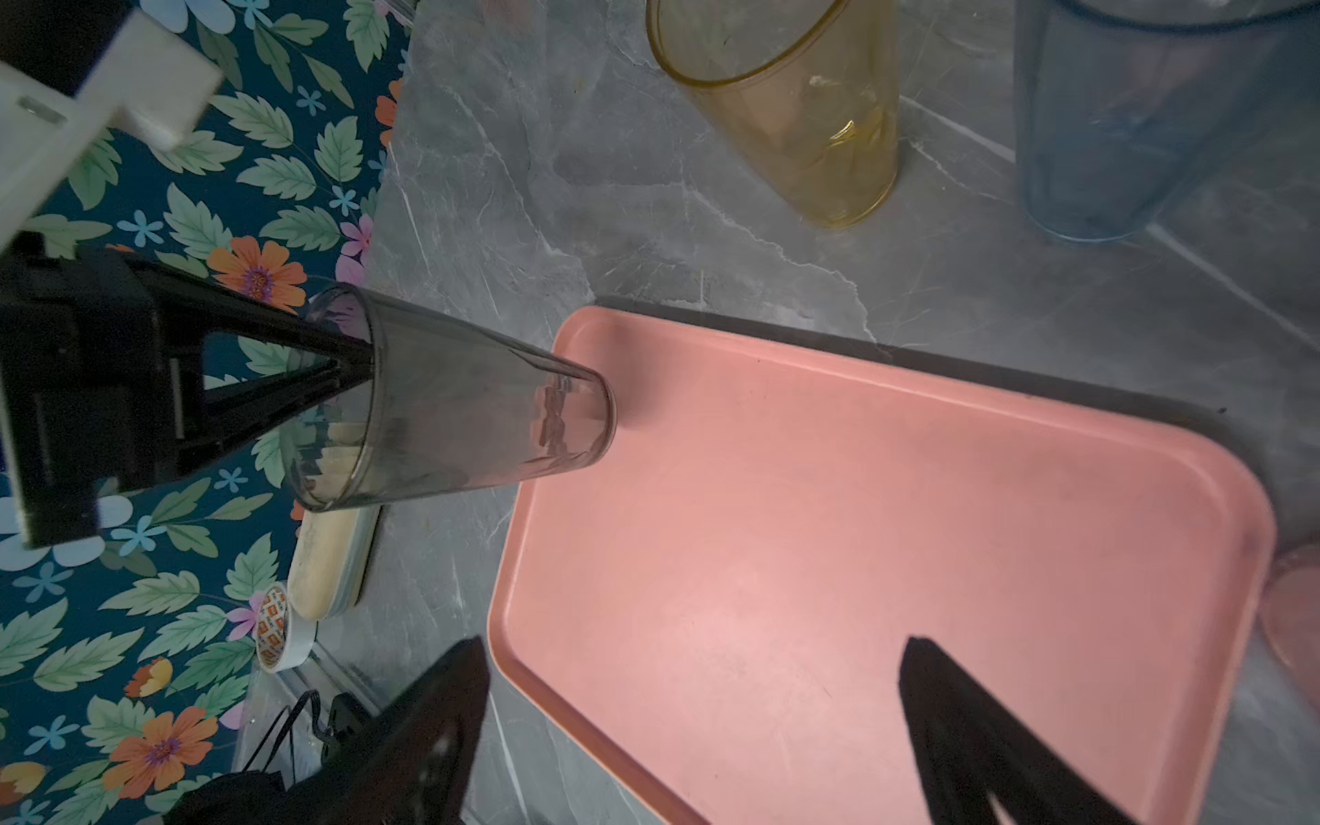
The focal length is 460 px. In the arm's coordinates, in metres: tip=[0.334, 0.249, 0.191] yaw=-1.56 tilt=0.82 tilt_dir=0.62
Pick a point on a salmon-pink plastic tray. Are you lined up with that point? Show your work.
Salmon-pink plastic tray: pixel (818, 505)
Going straight down, the gripper lands at: (857, 562)
Error right in the picture ≈ -0.019 m
Error up in the picture ≈ 0.026 m
Picture right, in the arm's axes = (cos(yaw), sin(yaw)) = (cos(-1.56), sin(-1.56)) = (0.011, -1.000)
Picture up, in the arm's axes = (-sin(yaw), cos(yaw)) = (1.000, 0.011)
Move = error right * picture right + error up * picture up = -0.019 * (0.011, -1.000) + 0.026 * (1.000, 0.011) = (0.026, 0.019) m
Goal = tip + move = (0.334, 0.249) + (0.026, 0.019) = (0.360, 0.268) m
Distance to move = sqrt(0.026^2 + 0.019^2) = 0.032 m
Lined up (within 0.02 m)? 0.032 >= 0.02, so no
